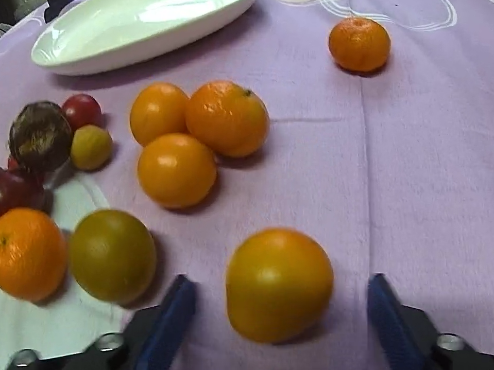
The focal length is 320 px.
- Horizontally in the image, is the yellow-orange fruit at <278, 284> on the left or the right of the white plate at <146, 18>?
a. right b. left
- a
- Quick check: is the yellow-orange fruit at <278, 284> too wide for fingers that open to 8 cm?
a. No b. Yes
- a
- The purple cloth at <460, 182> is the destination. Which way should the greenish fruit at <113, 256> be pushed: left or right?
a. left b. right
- b
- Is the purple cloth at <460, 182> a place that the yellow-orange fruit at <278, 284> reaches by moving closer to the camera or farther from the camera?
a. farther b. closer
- a
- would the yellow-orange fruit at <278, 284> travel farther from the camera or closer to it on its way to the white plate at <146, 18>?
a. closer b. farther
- b
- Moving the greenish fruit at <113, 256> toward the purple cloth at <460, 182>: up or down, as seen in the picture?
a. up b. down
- a
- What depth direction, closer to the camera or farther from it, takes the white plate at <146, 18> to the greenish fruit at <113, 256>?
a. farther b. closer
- b
